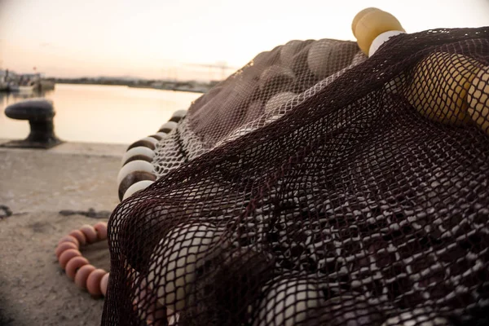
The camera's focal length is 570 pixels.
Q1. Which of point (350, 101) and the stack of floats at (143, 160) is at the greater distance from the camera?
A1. stack of floats at (143, 160)

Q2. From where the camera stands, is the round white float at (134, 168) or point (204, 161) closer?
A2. point (204, 161)

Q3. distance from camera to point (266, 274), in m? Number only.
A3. 1.28

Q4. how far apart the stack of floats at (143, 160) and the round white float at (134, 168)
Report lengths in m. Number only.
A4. 0.11

